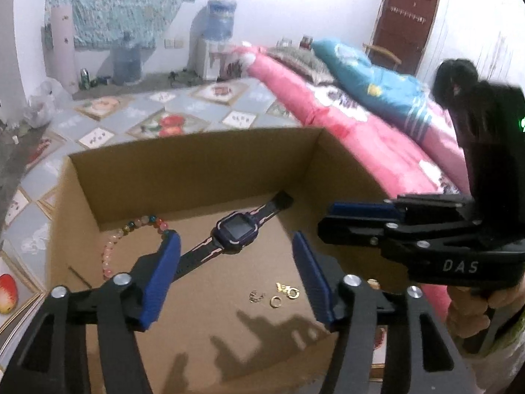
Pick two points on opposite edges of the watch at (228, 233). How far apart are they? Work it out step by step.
Real size ~ 4.1 cm
Endpoints: (219, 220), (240, 250)
Size in pixels = sqrt((240 - 219)**2 + (250 - 220)**2) = 37 px
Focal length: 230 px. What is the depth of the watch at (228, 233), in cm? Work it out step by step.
Distance from the camera = focal length * real size / size in pixels = 230 * 4.1 / 37 = 25.5 cm
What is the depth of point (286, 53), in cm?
68.7
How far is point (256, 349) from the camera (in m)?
0.172
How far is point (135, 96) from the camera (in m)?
0.483
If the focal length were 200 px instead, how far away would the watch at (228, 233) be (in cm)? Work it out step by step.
Distance from the camera = focal length * real size / size in pixels = 200 * 4.1 / 37 = 22.2 cm
